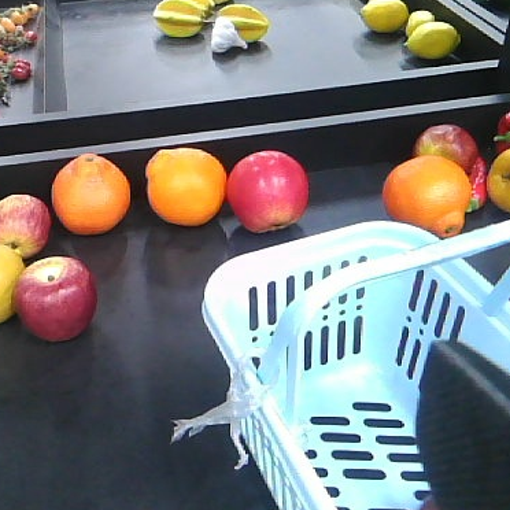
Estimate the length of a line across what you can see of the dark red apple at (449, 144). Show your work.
Actual span ≈ 7.3 cm
Opposite edges: (420, 135), (479, 154)
Apparent span = √((479 - 420)² + (154 - 135)²) = 62 px
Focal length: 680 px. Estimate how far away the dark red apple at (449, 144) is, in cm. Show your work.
Depth = focal length × actual span / apparent span = 680 × 7.3 / 62 = 80.1 cm
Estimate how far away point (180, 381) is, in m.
0.616
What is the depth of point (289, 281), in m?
0.549
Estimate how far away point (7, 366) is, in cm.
63.8
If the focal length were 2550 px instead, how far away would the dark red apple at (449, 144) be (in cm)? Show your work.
Depth = focal length × actual span / apparent span = 2550 × 7.3 / 62 = 300.2 cm
